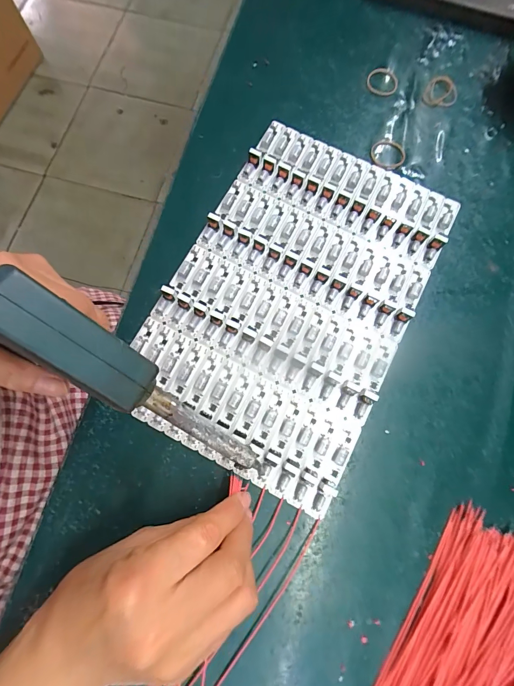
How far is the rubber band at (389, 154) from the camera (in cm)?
31.4
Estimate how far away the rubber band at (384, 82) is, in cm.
33.6
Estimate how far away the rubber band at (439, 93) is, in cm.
33.5
